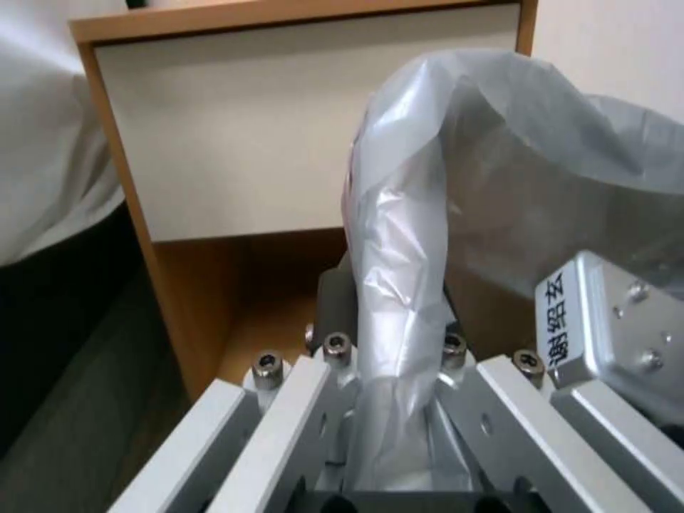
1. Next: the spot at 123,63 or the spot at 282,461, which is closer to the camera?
The spot at 282,461.
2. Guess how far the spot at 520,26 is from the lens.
28.2 centimeters.
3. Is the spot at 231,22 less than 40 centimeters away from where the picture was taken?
Yep.
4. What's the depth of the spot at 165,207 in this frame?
34.9 centimeters.
